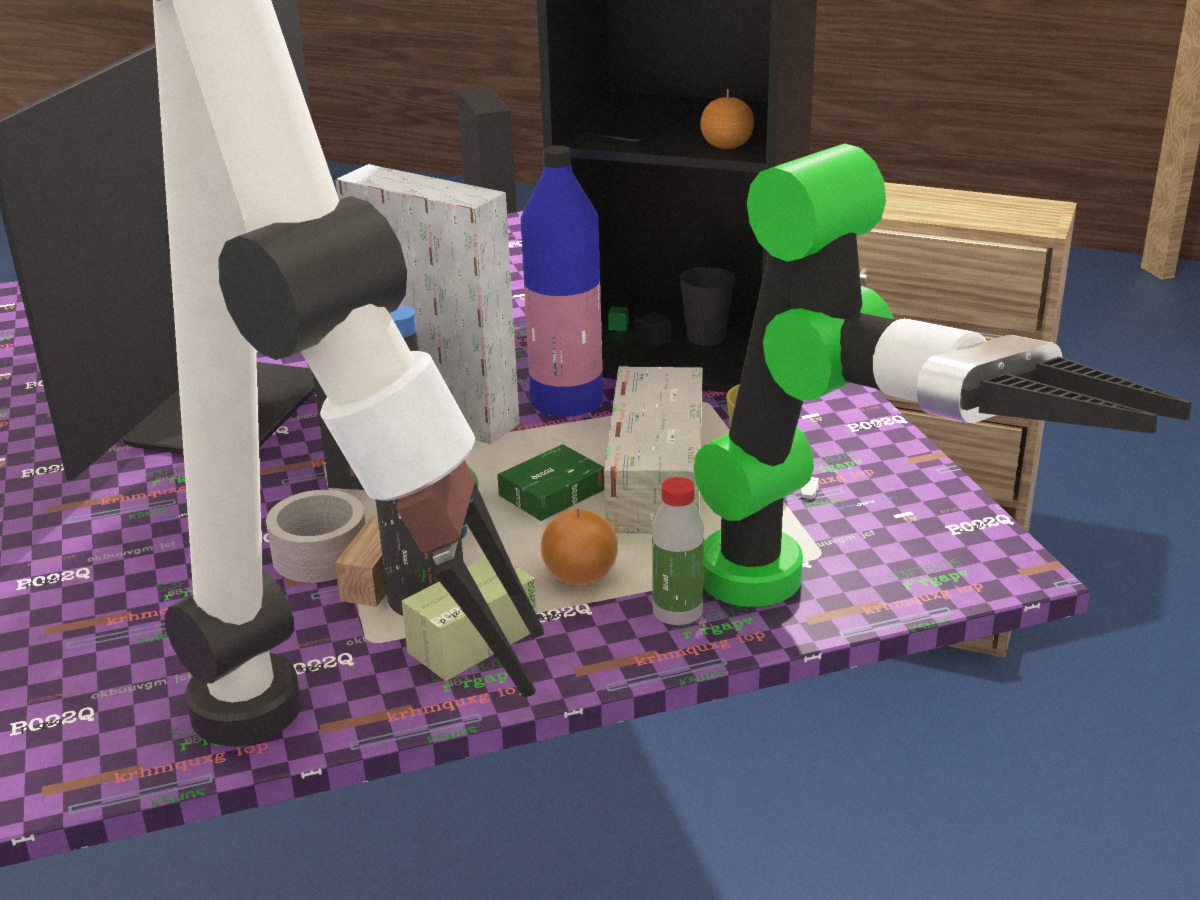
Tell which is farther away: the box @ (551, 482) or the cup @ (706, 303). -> The cup.
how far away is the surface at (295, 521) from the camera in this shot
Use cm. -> Roughly 149 centimeters.
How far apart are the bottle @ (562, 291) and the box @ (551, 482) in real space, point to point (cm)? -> Roughly 24 centimeters.
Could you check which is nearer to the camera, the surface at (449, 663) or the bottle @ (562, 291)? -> The surface at (449, 663).
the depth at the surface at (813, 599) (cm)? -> Roughly 140 centimeters.
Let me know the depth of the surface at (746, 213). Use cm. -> Roughly 188 centimeters.
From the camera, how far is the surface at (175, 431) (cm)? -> Roughly 169 centimeters.
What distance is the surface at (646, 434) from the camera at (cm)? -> Roughly 152 centimeters.
